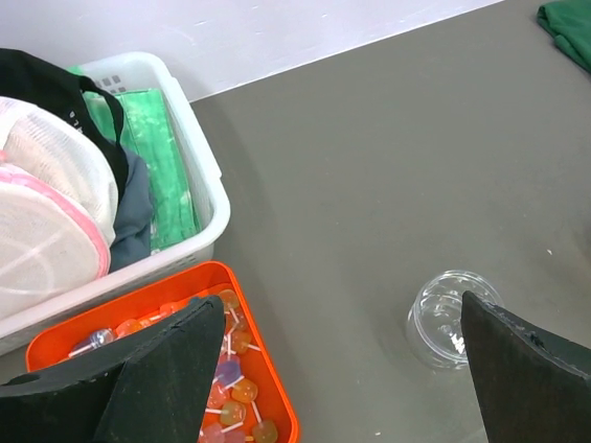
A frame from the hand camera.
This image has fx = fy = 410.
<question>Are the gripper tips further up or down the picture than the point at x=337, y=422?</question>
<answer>up</answer>
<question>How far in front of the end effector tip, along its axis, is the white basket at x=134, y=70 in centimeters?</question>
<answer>35.2 centimetres</answer>
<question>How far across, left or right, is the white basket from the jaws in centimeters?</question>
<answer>left 22.7 centimetres</answer>
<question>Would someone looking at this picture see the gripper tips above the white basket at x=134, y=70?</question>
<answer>no</answer>
